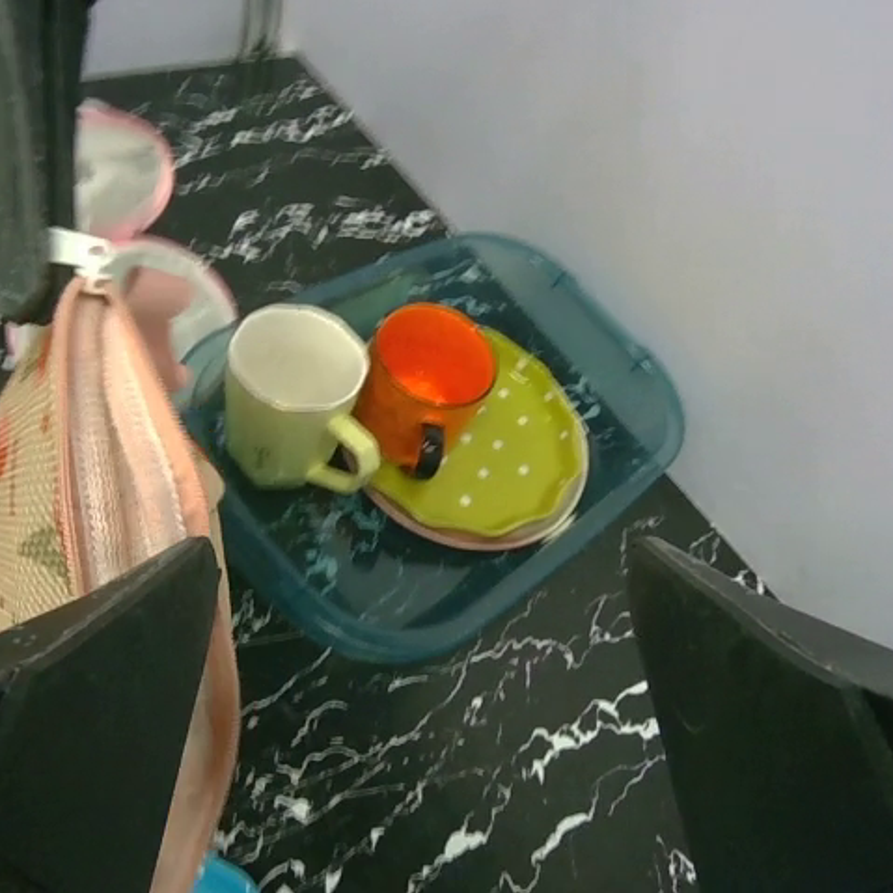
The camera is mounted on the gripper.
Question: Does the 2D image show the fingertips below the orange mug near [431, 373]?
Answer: yes

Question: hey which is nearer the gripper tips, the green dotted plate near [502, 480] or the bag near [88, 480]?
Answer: bag

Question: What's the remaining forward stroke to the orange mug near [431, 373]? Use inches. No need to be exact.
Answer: 11

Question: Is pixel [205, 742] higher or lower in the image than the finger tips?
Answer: lower

